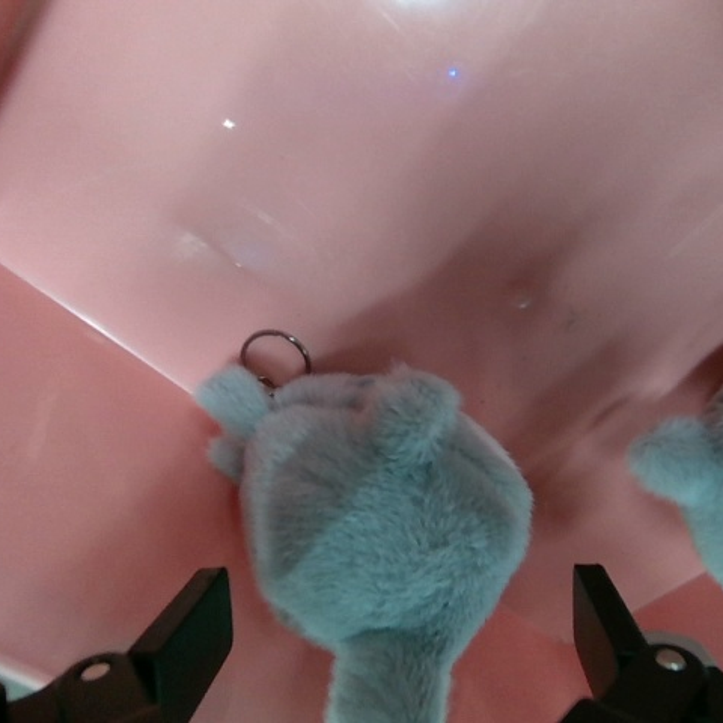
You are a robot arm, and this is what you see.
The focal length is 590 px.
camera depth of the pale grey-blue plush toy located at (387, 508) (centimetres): 14
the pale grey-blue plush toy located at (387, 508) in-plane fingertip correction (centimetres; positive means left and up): [0, 3]
